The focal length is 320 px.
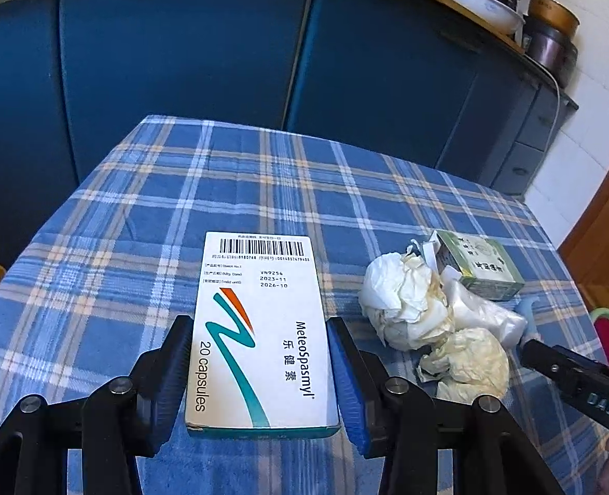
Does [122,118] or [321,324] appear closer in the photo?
[321,324]

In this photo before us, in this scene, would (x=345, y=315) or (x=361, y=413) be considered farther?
(x=345, y=315)

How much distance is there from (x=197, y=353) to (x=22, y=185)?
55.9 centimetres

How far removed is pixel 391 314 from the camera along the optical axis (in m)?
0.154

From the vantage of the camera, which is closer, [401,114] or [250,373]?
[250,373]

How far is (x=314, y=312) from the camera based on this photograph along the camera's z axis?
0.390 feet

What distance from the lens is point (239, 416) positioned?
0.086 meters

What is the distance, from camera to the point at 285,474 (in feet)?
0.415

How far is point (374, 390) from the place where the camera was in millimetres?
77

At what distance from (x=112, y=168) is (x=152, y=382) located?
251mm

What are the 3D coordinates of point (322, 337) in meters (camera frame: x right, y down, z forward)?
(0.007, 0.032, 0.112)

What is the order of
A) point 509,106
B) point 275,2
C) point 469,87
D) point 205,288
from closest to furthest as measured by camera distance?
point 205,288 < point 275,2 < point 469,87 < point 509,106

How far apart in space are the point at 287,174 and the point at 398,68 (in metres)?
0.419

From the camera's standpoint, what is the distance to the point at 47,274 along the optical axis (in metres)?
0.162

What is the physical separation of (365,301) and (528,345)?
0.155 m

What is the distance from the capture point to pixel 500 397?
0.465 ft

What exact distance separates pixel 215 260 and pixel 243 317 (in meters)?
0.033

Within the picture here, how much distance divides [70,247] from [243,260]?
145 millimetres

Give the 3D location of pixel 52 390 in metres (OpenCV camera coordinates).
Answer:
(-0.129, 0.077, 0.116)

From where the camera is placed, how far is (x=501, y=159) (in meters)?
0.931

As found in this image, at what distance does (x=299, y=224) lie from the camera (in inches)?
10.00

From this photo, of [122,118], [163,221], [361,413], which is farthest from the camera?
[122,118]

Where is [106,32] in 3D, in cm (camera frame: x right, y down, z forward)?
(-26.5, -30.1, 30.6)
